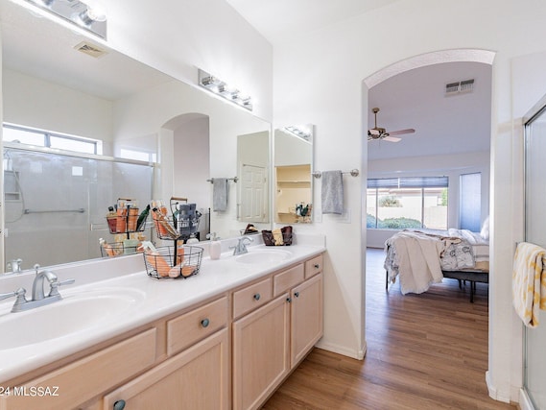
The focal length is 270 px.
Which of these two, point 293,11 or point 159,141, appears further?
point 293,11

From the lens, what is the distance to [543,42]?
62.7 inches

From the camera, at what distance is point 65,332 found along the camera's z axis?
1042 millimetres

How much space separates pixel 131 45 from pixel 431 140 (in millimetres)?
5809

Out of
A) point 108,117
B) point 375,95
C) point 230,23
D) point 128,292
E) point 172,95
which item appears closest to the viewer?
point 128,292

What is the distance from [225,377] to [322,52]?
2.53 meters

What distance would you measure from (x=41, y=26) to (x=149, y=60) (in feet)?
1.60

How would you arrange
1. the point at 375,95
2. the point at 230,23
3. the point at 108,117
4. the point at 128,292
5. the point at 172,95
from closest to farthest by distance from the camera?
the point at 128,292 < the point at 108,117 < the point at 172,95 < the point at 230,23 < the point at 375,95

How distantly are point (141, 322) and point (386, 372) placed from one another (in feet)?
6.29

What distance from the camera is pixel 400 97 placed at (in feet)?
11.8

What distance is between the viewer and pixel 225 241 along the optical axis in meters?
2.19

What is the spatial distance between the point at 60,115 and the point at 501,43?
2578mm

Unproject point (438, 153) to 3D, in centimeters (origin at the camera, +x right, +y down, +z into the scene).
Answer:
(412, -129, 663)

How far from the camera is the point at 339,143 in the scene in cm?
231

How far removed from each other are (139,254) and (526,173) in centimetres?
238

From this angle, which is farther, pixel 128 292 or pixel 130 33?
pixel 130 33

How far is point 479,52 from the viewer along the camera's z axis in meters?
1.82

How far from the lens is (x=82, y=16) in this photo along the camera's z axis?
1310 millimetres

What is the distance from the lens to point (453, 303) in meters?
3.39

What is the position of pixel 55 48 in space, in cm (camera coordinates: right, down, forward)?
(-99, -72, 128)

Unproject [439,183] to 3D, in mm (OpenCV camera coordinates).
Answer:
(4473, -562, 7111)

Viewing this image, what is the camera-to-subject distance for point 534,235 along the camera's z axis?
5.13 ft

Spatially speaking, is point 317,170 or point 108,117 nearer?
point 108,117
